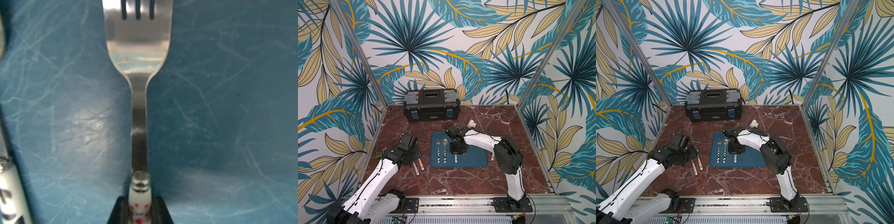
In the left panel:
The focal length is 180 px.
Depth-wise, of pixel column 230, row 32 and pixel column 194, row 168, the nearer is pixel column 230, row 32.
The red-dotted fork at column 139, row 54 is at a depth of 6.8cm.
The depth of pixel column 25, row 176 is 10.1cm.
The image puts pixel column 177, row 165 at a depth of 9.1cm.
Measured from the camera, the farther of pixel column 269, row 57 and pixel column 106, row 174 is pixel column 106, row 174.
The estimated depth of pixel column 154, row 159 from the camera is 9.1cm.
